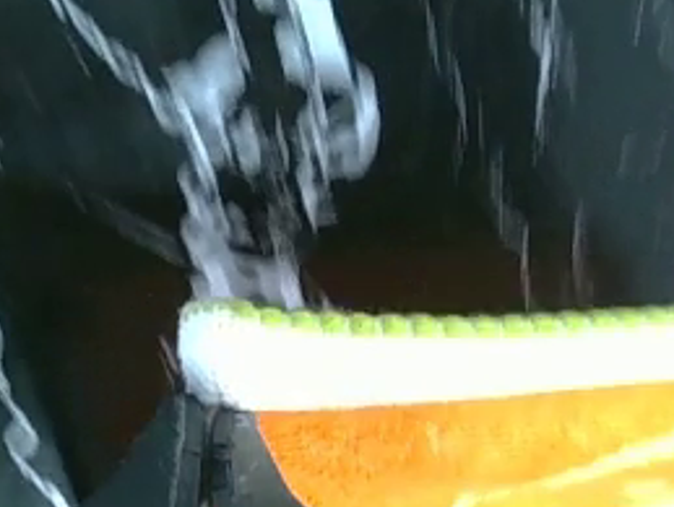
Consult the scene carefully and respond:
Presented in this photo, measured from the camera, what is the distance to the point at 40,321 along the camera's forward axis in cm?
23.6

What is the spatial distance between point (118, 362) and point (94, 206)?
3.8 cm

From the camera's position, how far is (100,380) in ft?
0.79

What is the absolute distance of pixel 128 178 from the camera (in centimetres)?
24.1

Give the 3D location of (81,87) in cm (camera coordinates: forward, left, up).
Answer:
(23.6, 6.0, 3.9)

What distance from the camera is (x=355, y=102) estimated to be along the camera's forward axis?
26.0 centimetres

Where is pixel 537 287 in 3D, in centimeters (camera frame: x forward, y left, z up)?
(28.1, -5.3, -0.9)

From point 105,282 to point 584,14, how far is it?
145mm

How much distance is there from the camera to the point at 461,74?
269 millimetres

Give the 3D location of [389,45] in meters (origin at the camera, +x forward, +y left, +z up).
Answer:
(0.262, -0.012, 0.052)

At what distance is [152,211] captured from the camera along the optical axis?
243 mm

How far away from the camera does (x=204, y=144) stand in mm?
247

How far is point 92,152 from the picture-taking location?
0.24 meters

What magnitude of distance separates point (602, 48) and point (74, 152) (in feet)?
0.47

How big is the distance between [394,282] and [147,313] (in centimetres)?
6.5

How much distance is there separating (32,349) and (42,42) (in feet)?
0.24

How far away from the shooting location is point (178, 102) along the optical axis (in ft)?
0.80
